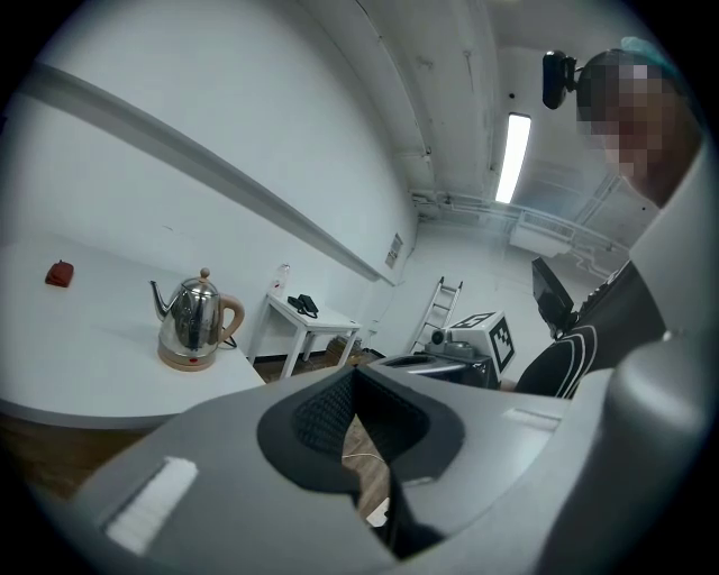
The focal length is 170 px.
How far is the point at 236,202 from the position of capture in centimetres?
92.3

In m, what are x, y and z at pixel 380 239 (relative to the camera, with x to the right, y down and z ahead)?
(0.297, -0.640, 2.299)

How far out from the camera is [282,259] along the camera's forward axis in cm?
136.1

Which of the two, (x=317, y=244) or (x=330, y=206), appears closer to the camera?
(x=330, y=206)

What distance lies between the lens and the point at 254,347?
52.56 inches

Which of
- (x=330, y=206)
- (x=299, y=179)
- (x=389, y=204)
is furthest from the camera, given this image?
(x=389, y=204)

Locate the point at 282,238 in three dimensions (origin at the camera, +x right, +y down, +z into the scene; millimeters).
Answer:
(-627, -387, 1297)

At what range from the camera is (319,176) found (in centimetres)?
123.3

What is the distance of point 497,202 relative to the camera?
2.134 m

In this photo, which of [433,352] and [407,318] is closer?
[433,352]

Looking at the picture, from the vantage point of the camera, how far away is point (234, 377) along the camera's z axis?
1.114 feet

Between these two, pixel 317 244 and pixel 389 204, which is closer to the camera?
pixel 317 244

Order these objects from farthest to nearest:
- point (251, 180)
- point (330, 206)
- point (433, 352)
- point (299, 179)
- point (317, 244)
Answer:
point (317, 244)
point (330, 206)
point (299, 179)
point (251, 180)
point (433, 352)

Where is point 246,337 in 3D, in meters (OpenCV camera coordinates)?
(-0.964, 0.446, 1.269)

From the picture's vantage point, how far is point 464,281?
2.777 meters

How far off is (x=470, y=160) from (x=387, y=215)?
137.4cm

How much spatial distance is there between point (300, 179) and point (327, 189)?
28.5 centimetres

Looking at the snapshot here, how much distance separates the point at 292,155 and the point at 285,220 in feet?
1.651

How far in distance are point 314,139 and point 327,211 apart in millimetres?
608

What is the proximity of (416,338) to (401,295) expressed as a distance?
33.29 inches

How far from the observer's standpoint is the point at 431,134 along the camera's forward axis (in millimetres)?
1586

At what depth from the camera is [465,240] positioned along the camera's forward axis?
2.937 metres

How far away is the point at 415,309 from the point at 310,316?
2292mm
